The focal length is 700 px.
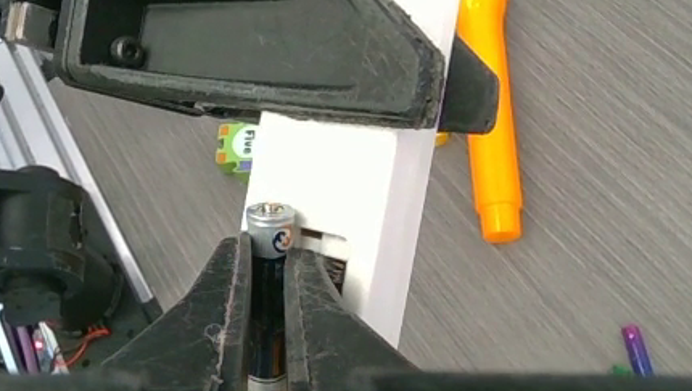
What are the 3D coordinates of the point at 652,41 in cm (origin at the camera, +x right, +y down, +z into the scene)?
(23.0, -11.7, 54.4)

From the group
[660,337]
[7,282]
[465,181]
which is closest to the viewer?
[7,282]

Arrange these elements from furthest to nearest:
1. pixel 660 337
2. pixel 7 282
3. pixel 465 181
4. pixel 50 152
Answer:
pixel 50 152 > pixel 465 181 > pixel 660 337 > pixel 7 282

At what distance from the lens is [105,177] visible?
22.92 inches

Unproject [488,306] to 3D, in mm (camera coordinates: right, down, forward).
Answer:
(94, 74, 478)

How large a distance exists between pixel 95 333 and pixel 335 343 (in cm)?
46.3

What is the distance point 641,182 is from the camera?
1.630 ft

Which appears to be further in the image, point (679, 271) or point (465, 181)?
point (465, 181)

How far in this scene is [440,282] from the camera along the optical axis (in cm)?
49.1

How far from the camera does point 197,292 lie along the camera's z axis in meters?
0.110

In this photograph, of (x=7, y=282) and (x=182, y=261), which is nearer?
(x=7, y=282)

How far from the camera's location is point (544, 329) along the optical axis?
0.466 metres

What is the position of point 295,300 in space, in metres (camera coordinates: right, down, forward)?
(-0.008, 0.016, 0.109)

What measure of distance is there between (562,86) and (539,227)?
118 mm

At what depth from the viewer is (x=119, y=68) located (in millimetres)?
158

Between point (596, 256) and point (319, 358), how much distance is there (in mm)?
429

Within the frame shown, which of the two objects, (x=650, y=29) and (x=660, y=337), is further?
(x=650, y=29)

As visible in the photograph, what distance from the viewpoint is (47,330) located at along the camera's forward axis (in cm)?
52.4

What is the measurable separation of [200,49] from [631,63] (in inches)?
18.16

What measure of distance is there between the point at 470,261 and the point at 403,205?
36.1cm

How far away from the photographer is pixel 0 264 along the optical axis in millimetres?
389

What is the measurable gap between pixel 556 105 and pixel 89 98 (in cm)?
40.4

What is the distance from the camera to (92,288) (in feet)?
1.580
